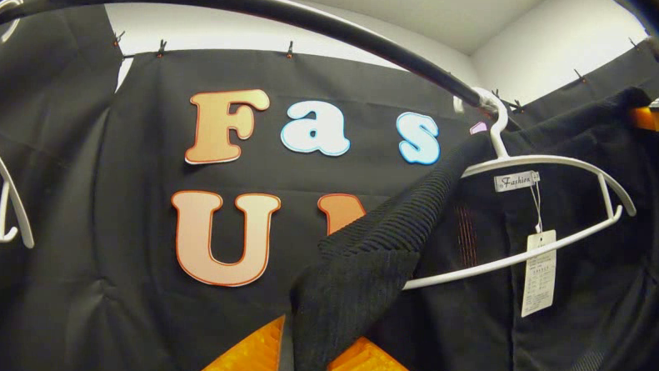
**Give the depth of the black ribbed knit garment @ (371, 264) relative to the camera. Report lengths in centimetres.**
It's about 11.9 centimetres away.

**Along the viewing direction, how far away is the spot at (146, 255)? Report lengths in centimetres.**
64.5 centimetres.

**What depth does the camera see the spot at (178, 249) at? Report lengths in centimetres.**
It's 65.7 centimetres away.

